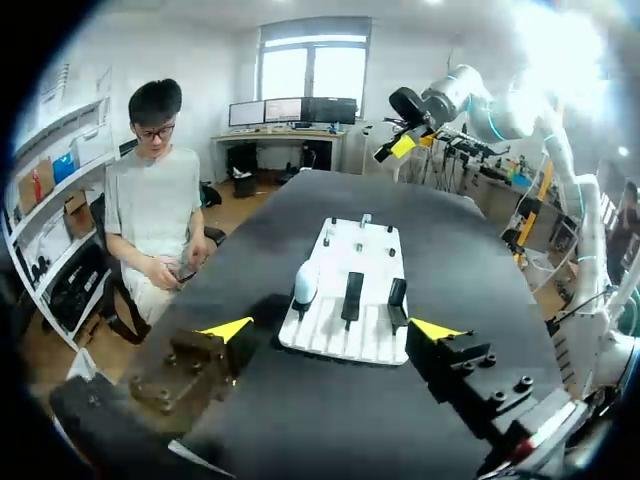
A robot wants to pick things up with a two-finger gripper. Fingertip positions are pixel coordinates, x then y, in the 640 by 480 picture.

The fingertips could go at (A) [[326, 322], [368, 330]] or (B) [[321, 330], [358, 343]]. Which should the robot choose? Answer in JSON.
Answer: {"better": "A", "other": "misses"}

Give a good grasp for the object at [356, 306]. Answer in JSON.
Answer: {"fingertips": [[335, 302], [366, 307]]}

